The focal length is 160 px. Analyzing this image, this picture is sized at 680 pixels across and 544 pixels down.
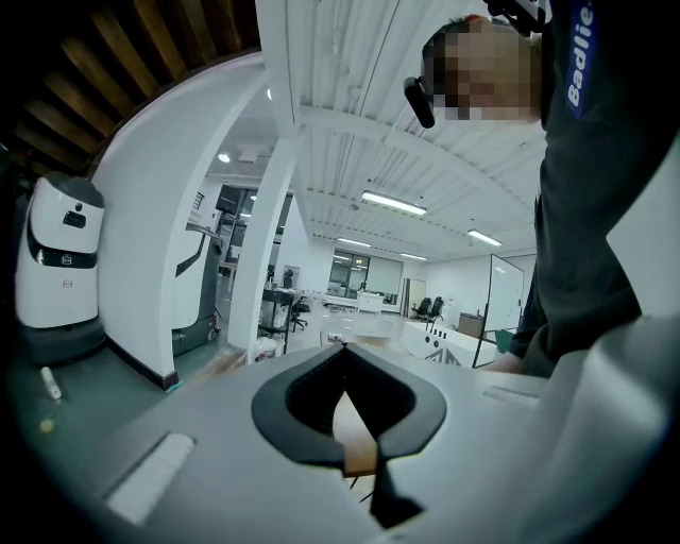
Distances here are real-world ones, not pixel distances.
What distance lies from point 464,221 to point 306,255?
5.182 m

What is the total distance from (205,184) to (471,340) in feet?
34.251

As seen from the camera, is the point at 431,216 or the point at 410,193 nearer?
the point at 410,193

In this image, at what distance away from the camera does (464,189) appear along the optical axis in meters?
2.074

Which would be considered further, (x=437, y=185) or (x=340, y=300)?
(x=340, y=300)

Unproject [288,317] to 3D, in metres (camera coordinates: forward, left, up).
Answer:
(1.979, 0.705, -0.678)

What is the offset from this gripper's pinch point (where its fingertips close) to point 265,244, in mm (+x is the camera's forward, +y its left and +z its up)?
(1326, 746, 249)

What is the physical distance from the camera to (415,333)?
2482 millimetres

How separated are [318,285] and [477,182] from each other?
565.6 cm

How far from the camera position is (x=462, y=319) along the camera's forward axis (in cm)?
403.7

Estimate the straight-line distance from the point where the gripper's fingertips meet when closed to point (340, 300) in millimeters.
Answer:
5999

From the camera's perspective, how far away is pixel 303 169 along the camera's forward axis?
7.536ft

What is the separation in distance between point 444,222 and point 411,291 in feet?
11.116

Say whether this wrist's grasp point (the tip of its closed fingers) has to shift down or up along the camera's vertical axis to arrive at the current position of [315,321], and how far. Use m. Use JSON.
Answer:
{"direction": "down", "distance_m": 1.368}

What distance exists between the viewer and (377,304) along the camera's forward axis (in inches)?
233.75

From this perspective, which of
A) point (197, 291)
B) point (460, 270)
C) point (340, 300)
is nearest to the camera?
point (197, 291)

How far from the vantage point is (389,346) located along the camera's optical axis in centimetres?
104.2

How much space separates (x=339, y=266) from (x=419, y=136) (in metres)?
4.654

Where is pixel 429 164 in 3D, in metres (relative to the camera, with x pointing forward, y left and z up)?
(1.816, -1.192, 1.385)

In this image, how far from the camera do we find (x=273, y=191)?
1.477m

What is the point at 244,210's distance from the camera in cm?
634.3

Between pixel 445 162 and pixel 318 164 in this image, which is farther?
pixel 318 164

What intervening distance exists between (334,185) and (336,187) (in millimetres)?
82

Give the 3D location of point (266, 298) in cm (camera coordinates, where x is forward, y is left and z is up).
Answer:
(192.9, 98.3, -42.2)

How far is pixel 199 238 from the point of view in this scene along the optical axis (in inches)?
39.90

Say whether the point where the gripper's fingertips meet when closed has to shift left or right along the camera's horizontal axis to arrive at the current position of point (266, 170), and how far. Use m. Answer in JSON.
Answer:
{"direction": "left", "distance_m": 0.826}

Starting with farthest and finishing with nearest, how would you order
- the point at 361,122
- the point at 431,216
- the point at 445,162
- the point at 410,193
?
the point at 431,216
the point at 410,193
the point at 445,162
the point at 361,122
